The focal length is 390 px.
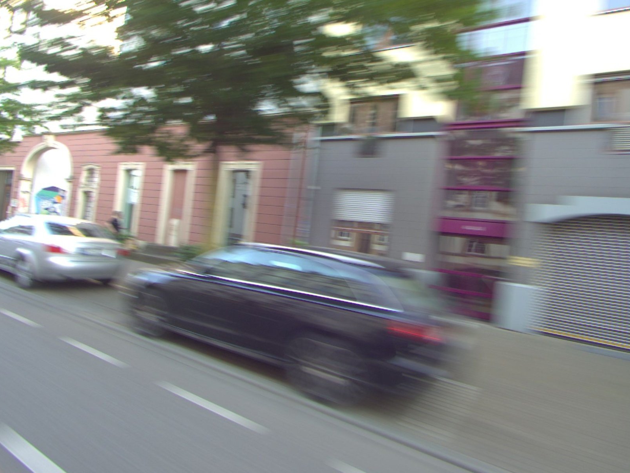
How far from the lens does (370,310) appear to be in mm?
3797

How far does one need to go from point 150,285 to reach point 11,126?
14581mm

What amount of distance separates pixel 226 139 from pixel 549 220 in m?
7.22

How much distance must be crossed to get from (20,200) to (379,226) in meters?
22.2

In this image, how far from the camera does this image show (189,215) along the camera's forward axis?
15.1 meters

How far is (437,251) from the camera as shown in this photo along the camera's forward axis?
11.1 m

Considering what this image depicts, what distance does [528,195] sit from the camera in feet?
29.5

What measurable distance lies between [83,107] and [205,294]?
7071mm

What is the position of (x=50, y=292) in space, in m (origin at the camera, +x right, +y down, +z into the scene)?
(-5.11, 1.05, 7.60)

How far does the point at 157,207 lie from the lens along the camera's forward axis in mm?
16217

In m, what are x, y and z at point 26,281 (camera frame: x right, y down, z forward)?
(-5.51, 0.83, 7.51)

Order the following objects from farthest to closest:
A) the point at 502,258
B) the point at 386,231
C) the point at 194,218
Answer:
the point at 194,218
the point at 502,258
the point at 386,231

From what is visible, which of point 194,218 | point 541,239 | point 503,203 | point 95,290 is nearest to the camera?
point 95,290

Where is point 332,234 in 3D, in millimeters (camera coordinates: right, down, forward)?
(555, -59, 11724)

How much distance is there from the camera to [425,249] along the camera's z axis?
10207 millimetres

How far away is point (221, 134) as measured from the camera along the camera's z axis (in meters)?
7.26

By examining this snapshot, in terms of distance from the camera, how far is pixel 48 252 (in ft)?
23.9

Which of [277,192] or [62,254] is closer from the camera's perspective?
[62,254]

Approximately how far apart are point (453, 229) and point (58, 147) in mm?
20791

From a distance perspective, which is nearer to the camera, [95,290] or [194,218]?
[95,290]

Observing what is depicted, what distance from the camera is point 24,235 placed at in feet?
26.3

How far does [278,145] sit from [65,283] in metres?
5.72

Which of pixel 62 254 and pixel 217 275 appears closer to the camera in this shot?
pixel 217 275
